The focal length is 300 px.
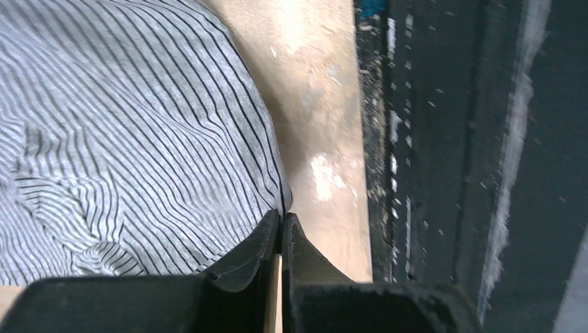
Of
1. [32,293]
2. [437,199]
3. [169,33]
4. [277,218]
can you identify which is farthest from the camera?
[437,199]

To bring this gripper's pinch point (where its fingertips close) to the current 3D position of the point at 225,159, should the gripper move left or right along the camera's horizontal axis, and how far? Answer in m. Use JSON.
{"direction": "left", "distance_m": 0.036}

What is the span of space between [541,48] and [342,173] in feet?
0.37

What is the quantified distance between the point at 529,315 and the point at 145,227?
27.7 centimetres

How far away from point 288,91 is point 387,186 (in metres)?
0.08

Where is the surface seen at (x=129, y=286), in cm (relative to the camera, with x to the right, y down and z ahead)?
(-1.9, 1.3, 3.3)

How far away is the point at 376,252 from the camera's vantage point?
20.9cm

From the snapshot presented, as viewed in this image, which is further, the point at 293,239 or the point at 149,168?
the point at 149,168

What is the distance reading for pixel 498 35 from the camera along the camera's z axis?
13.8 centimetres

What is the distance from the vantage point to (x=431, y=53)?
5.77 inches

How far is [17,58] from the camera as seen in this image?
0.570ft

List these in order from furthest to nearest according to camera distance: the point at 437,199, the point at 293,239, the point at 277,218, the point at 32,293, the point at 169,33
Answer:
the point at 437,199, the point at 169,33, the point at 277,218, the point at 293,239, the point at 32,293

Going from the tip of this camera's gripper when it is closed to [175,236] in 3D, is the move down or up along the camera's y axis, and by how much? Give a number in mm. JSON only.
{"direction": "down", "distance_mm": 24}

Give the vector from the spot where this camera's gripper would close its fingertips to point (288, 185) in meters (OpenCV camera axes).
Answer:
(0.002, -0.014, 0.034)

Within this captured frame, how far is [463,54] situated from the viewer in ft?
0.47

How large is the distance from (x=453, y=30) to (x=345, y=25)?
5.1 cm

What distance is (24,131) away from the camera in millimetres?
193

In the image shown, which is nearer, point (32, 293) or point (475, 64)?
point (32, 293)

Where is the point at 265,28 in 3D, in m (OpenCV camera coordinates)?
(-0.017, -0.072, 0.154)

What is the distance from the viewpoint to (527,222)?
0.18 meters

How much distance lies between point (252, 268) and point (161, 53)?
136 millimetres

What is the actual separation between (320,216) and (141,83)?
0.445 feet

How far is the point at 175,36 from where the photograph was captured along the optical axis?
15.7cm

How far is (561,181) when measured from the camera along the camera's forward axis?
6.40 inches

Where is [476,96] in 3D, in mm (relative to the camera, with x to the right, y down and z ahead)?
(91, -36, 152)

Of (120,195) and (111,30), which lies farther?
(120,195)

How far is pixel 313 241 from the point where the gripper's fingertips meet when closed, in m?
0.07
